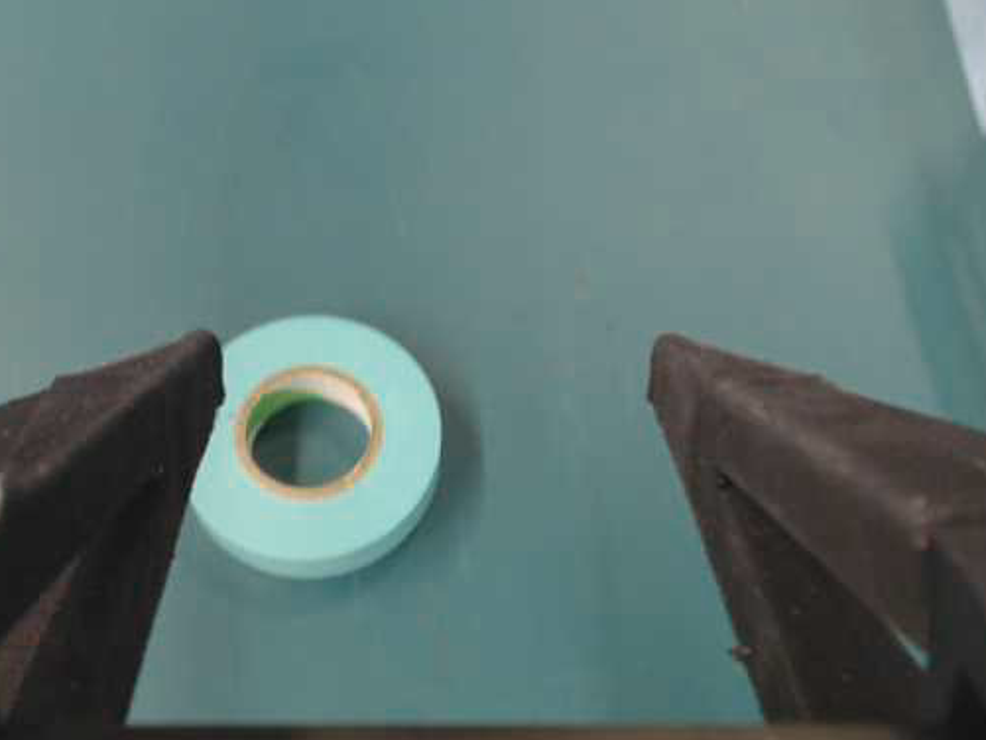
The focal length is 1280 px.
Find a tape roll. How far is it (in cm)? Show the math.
Pixel: (327, 530)
Edge pixels: (293, 576), (351, 321)
Size in the image = √((351 - 293)² + (576 - 321)²) = 262 px
Real size ≈ 5.4 cm
Distance from the camera = focal length · real size / size in the image = 1280 · 5.4 / 262 = 26.4 cm
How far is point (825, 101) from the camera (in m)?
0.312
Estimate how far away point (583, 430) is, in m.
0.268
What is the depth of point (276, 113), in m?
0.311
